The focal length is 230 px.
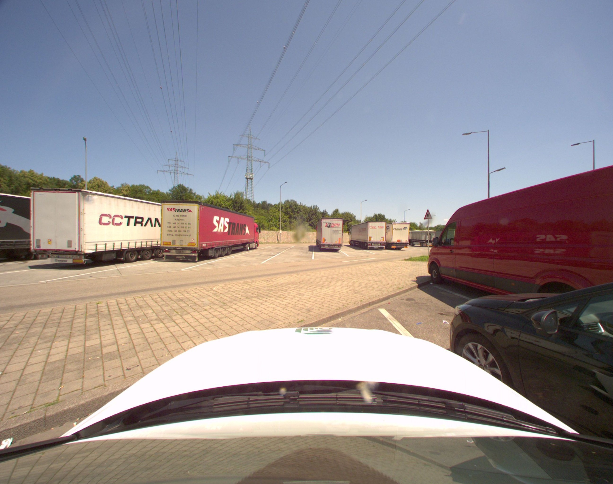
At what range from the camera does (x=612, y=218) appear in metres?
3.03

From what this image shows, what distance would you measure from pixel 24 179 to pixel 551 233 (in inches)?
5137

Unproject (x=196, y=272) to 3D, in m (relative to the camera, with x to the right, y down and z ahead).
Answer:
(-5.57, 1.53, 11.12)

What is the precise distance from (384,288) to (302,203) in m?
56.4

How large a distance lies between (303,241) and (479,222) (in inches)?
1892

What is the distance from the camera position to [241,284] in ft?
23.3

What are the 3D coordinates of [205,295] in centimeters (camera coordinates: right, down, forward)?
(-268, 137, 585)

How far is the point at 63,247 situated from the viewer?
452 inches

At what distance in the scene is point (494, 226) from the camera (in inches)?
204

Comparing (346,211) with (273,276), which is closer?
(273,276)

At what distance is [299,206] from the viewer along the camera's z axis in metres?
59.1

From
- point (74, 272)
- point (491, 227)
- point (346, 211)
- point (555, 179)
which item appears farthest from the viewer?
point (346, 211)

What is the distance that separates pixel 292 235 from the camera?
51.5 m

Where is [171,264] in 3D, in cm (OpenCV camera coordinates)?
(-869, 147, 1435)

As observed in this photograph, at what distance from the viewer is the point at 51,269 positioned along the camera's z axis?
11781mm

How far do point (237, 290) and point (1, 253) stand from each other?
1797cm

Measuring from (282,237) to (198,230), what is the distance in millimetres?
34691

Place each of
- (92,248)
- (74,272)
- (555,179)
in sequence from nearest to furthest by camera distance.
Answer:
(555,179) → (74,272) → (92,248)

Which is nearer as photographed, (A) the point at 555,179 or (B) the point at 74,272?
(A) the point at 555,179

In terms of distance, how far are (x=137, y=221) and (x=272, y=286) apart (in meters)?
13.2

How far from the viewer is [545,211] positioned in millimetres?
3971

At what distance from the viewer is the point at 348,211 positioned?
246 ft

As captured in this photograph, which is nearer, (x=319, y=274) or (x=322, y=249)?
(x=319, y=274)
